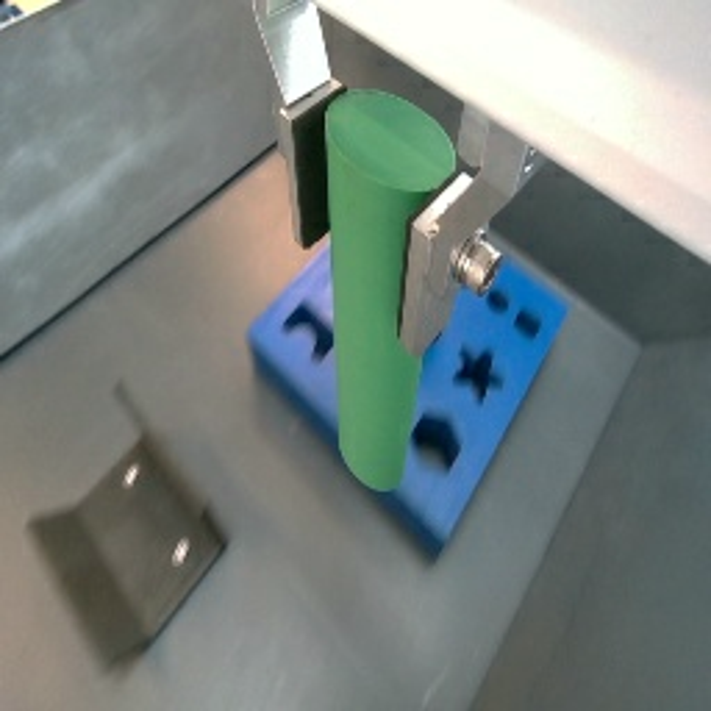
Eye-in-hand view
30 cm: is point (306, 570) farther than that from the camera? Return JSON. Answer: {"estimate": true}
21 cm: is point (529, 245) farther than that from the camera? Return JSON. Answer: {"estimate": true}
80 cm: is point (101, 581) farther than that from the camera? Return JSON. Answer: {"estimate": false}
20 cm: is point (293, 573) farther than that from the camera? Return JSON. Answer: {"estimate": true}
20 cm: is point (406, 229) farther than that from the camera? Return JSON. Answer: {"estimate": false}
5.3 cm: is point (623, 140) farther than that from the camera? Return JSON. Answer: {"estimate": true}
